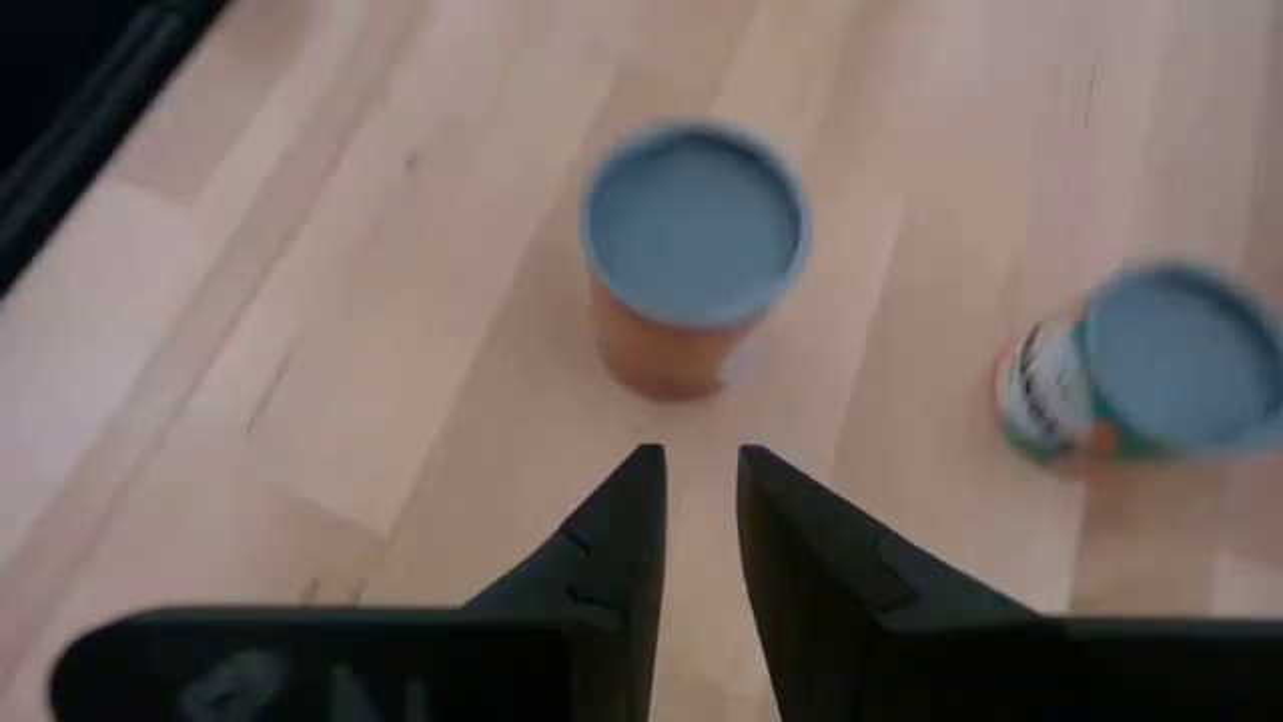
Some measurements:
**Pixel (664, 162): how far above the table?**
81 millimetres

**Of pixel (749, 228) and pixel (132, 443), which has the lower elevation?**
pixel (132, 443)

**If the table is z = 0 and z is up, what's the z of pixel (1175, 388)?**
48 millimetres

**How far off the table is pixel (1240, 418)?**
52 millimetres

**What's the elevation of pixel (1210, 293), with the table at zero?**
53 millimetres

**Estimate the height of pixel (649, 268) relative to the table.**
78 millimetres

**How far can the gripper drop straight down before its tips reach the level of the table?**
135 millimetres

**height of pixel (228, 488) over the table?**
0 millimetres

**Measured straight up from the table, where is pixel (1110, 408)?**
54 millimetres

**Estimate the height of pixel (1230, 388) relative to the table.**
50 millimetres

